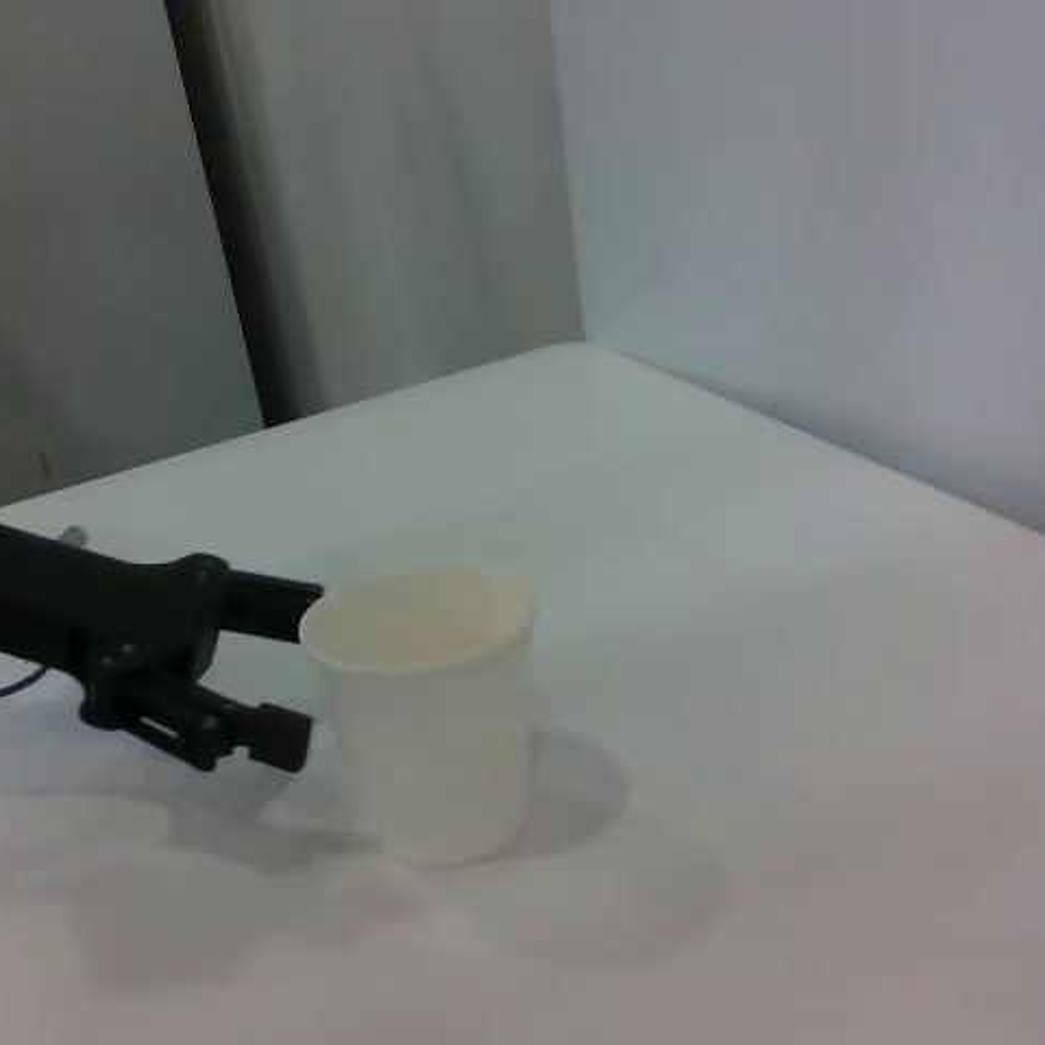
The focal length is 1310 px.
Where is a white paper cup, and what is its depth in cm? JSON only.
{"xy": [423, 756], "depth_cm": 41.2}
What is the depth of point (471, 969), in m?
0.394
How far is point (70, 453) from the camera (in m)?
1.938
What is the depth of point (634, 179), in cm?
76.8
